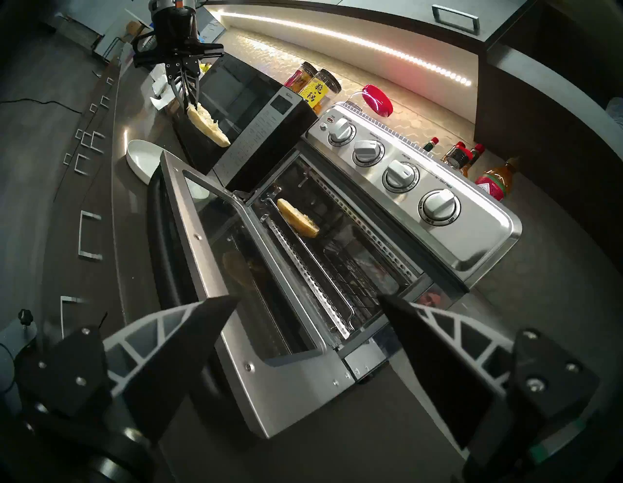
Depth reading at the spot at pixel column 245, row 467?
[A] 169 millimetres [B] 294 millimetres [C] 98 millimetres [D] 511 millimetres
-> [A] 169 millimetres
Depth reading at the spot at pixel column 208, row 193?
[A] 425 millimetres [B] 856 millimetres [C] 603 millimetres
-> [A] 425 millimetres
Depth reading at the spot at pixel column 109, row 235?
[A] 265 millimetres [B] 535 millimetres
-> [A] 265 millimetres
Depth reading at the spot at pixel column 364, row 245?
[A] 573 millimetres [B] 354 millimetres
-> [B] 354 millimetres
